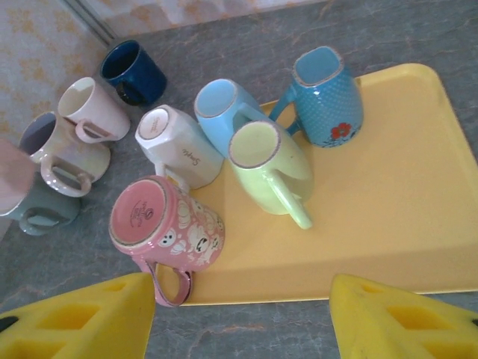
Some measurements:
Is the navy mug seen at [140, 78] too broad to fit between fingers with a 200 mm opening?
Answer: no
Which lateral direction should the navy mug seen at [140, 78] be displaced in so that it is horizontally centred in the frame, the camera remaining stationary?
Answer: right
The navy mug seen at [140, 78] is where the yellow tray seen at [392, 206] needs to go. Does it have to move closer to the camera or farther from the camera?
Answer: farther
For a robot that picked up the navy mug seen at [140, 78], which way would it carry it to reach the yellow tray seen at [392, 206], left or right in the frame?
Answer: right
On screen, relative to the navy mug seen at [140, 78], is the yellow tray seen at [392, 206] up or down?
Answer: down
